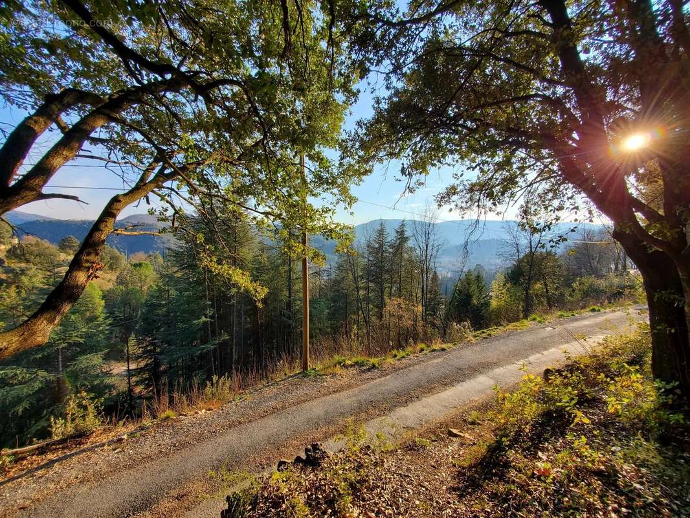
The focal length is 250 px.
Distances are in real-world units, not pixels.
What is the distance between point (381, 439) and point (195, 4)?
5792 millimetres

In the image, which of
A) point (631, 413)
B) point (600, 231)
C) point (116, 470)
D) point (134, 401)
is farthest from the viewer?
point (134, 401)

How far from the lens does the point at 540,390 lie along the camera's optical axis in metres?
3.95

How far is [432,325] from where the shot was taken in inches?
860

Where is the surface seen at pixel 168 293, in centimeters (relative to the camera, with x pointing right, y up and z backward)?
(-1391, -273, -1934)

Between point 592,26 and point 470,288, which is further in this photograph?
point 470,288

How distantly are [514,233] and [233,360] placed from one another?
2290 cm

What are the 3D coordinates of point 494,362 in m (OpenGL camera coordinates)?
(4.03, -2.78, -6.60)

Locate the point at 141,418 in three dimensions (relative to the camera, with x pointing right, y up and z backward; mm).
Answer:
(-4422, -3466, -5328)

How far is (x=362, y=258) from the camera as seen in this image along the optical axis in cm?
2489

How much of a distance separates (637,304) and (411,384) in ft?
50.2

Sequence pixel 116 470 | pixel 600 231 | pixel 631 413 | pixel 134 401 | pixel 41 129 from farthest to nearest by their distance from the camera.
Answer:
pixel 134 401, pixel 600 231, pixel 116 470, pixel 631 413, pixel 41 129

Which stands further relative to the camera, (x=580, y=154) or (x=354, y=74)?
(x=354, y=74)

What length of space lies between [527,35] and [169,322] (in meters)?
23.7

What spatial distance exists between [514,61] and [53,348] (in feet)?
89.7

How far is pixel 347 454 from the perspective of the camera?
2.84 metres

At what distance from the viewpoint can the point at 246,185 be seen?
175 inches

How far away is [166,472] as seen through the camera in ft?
11.1

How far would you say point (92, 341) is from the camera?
20.0 metres

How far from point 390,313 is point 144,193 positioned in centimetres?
1524

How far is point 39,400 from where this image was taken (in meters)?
16.3

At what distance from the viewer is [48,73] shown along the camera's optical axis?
2.37 meters
